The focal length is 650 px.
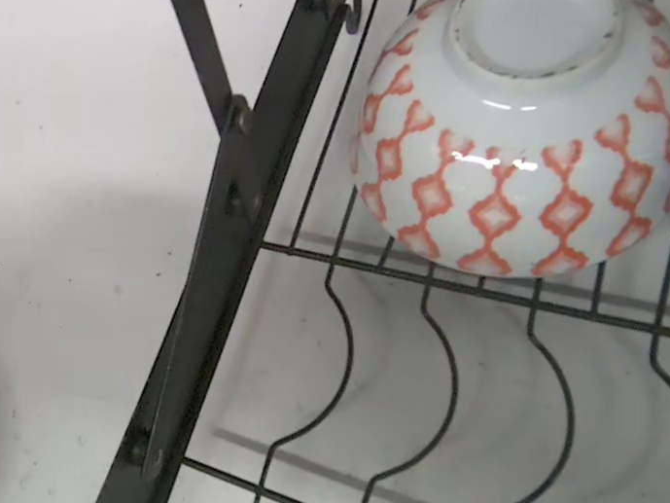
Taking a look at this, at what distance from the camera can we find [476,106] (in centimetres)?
23.9

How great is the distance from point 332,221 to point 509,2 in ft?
0.328

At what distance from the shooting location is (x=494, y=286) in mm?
278

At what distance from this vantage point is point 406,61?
0.840ft

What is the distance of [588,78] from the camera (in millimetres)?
235

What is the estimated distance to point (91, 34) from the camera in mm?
381

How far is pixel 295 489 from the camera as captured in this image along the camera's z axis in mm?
250

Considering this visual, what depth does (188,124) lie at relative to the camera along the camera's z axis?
0.344 metres

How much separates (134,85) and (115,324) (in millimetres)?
137

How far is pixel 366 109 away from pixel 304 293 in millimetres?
74

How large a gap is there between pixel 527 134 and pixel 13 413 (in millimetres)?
233

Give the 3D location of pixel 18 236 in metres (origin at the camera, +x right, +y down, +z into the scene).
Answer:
(-0.167, -0.008, 0.321)

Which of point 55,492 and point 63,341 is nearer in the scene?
point 55,492

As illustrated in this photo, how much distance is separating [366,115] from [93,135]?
0.531 ft

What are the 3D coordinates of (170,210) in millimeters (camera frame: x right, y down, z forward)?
(-82, -19, 321)

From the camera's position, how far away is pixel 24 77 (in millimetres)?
373

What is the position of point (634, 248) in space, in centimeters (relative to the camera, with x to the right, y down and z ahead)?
(10.1, 0.0, 27.9)

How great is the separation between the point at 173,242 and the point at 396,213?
0.359 feet

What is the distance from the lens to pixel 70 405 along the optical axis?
0.278 meters
